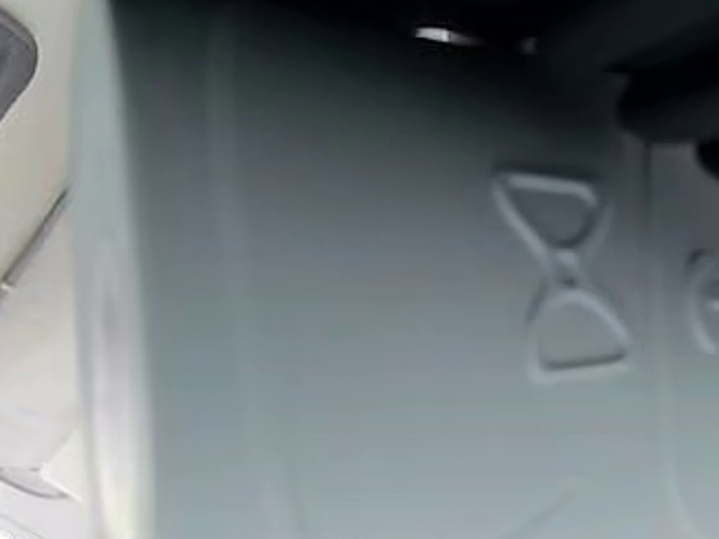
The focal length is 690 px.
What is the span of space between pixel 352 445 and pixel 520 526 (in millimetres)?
17

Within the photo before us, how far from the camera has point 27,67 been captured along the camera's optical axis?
0.473 metres

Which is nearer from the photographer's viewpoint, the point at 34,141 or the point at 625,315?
the point at 625,315

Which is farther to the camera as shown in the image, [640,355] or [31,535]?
[31,535]

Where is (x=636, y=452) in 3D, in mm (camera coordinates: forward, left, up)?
(60, -26, -17)

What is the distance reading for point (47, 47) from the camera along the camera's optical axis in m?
0.491

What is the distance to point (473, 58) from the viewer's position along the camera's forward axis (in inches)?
2.60

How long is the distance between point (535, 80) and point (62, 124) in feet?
1.948

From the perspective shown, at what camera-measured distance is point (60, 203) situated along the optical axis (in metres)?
0.727

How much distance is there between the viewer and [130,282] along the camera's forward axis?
0.172 feet

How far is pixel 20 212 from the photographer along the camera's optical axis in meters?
0.655

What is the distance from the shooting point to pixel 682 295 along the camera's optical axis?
6.3cm

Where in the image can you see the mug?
(423, 401)

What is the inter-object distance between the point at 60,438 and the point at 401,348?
31.60 inches

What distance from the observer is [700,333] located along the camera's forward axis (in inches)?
2.50

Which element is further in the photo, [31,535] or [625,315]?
[31,535]

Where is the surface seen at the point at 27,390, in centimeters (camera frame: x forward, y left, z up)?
(76.0, 33.2, -12.8)

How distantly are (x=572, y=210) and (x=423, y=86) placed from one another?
0.017 m
